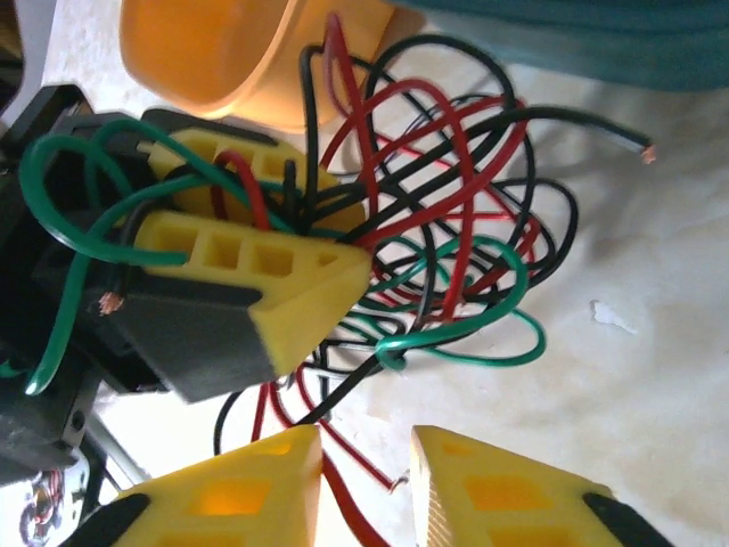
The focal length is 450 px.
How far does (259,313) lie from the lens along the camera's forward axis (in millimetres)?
101

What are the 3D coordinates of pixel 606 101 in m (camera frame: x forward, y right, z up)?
(0.162, 0.088, 0.065)

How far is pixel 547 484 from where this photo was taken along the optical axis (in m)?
0.067

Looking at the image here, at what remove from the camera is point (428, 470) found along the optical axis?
74 mm

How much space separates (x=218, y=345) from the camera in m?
0.110

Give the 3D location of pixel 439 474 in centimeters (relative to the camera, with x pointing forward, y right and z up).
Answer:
(7.1, 1.2, -3.1)

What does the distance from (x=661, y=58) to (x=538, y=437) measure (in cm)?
12.9

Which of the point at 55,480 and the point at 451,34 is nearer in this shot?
the point at 451,34

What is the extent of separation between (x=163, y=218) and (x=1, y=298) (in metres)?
0.036

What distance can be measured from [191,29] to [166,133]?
21.7cm

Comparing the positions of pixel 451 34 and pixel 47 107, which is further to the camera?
pixel 451 34

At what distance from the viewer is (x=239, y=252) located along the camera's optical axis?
109mm

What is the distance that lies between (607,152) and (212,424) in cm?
26.3

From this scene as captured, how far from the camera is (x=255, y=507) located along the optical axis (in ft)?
0.216

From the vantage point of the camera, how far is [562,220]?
0.169 meters

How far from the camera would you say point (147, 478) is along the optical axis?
328 mm

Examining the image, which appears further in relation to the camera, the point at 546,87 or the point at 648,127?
the point at 546,87
